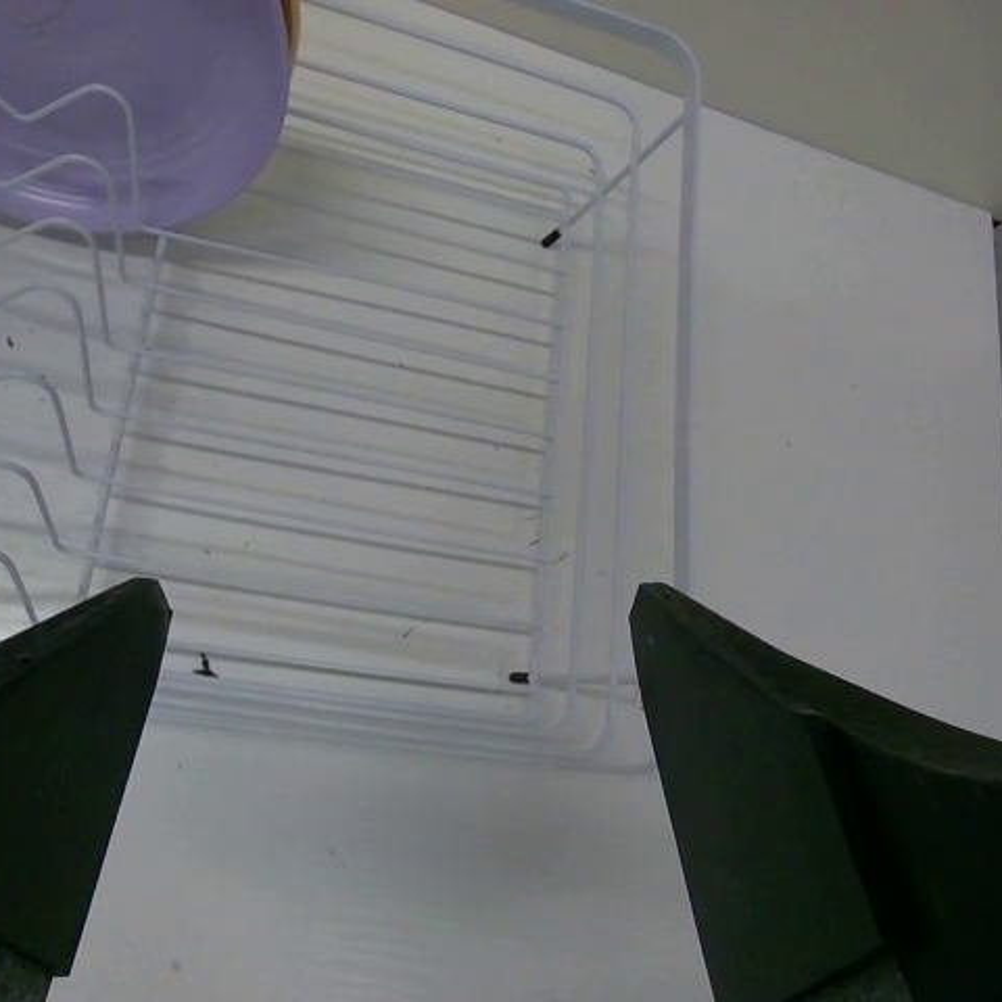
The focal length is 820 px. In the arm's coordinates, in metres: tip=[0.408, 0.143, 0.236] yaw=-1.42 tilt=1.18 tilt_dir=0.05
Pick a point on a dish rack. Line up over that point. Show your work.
Dish rack: at (347, 408)
Going straight down, the gripper lands at: (298, 682)
Gap right in the image ≈ 0.017 m
Gap up in the image ≈ 0.129 m
Image right, in the arm's axes = (cos(yaw), sin(yaw)) = (cos(-1.42), sin(-1.42)) = (0.150, -0.989)
Image up, in the arm's axes = (-sin(yaw), cos(yaw)) = (0.989, 0.150)
Move = gap right × image right + gap up × image up = 0.017 × (0.150, -0.989) + 0.129 × (0.989, 0.150) = (0.130, 0.003) m
Goal = tip + move = (0.408, 0.143) + (0.130, 0.003) = (0.538, 0.146) m
Length of the move = √(0.130² + 0.003²) = 0.130 m
Lined up before moving (within 0.02 m)? 0.130 ≥ 0.02, so no
